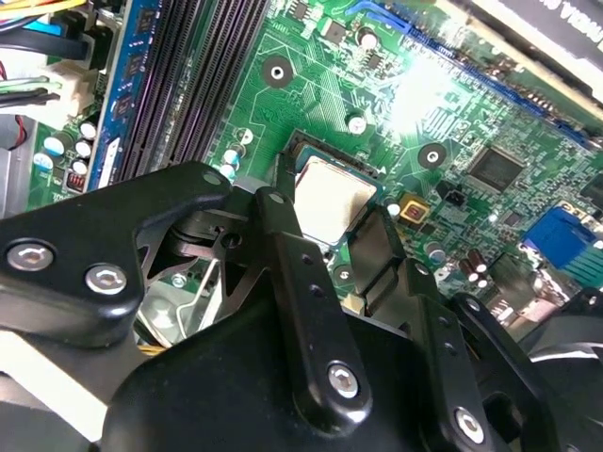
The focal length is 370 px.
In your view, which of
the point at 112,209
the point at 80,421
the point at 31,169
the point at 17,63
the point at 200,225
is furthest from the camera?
the point at 31,169

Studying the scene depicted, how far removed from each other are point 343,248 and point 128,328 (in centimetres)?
13.4

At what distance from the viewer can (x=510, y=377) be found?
100 millimetres

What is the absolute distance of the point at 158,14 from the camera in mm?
127

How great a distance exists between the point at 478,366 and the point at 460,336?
0.92 inches

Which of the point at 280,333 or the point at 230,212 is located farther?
the point at 230,212

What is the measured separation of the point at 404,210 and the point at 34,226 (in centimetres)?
14.0

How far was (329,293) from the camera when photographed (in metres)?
0.082

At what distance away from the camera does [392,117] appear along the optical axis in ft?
0.505

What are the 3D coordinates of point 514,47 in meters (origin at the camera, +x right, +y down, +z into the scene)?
(0.044, -0.036, 0.076)

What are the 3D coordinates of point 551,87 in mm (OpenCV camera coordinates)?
(55, -30, 80)

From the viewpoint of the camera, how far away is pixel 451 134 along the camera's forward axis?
158 millimetres

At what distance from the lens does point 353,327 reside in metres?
0.087

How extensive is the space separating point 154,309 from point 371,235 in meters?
0.143

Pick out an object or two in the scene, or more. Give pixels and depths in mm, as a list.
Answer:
- cpu (332, 197): 150 mm

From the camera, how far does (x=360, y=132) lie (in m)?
0.154

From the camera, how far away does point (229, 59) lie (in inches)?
5.51

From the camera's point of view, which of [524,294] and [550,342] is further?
[524,294]
